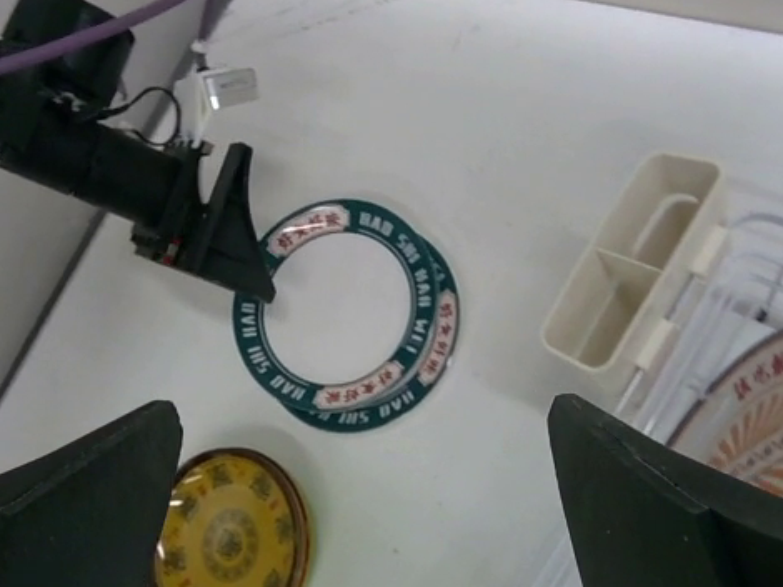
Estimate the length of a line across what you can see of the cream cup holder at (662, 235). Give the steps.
Real size ≈ 5.1 cm
Opposite edges: (590, 247), (677, 296)
Apparent size = √((677 − 590)² + (296 − 247)²) = 100 px
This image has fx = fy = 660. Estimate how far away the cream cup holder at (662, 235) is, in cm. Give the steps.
Distance from the camera = focal length × real size ÷ apparent size = 660 × 5.1 ÷ 100 = 33.7 cm
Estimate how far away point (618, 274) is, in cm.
36.0
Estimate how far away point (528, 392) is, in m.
0.49
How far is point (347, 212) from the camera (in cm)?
58.8
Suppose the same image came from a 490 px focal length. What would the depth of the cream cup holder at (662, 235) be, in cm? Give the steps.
Distance from the camera = focal length × real size ÷ apparent size = 490 × 5.1 ÷ 100 = 25.0 cm
